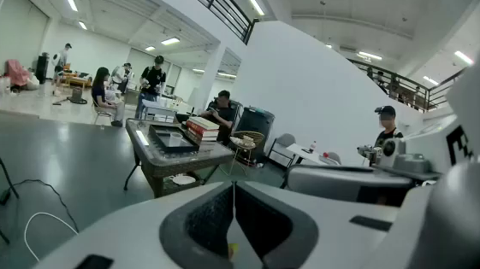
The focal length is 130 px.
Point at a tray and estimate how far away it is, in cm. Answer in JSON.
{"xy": [160, 133], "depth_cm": 75.1}
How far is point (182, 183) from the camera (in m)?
0.879
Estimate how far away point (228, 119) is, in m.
2.144
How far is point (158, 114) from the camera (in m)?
2.441
